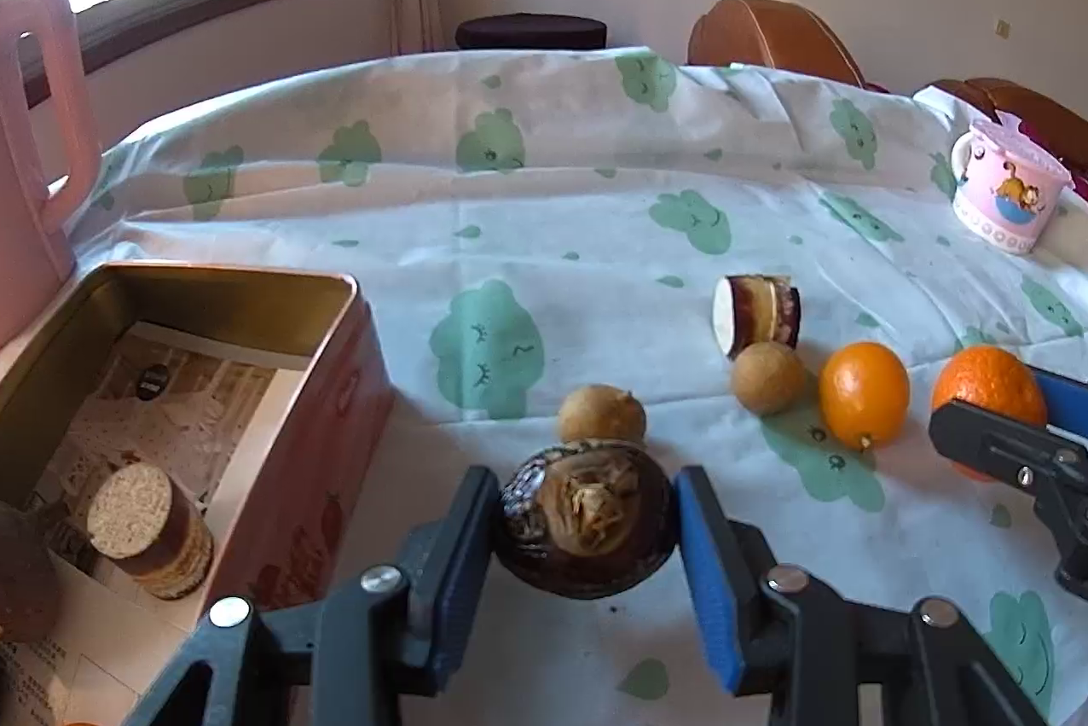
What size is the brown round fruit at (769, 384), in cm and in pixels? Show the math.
Real span ≈ 2.6 cm
Edge pixels: (747, 346), (784, 408)
Span in the image = √((784 - 747)² + (408 - 346)²) = 72 px
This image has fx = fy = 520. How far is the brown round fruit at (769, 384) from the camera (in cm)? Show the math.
Depth = focal length × real span / span in the image = 520 × 2.6 / 72 = 18.8 cm
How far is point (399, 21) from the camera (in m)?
1.78
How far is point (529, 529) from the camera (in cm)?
10.0
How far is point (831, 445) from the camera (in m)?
0.17
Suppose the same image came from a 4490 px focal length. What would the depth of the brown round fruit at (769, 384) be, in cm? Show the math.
Depth = focal length × real span / span in the image = 4490 × 2.6 / 72 = 162.1 cm
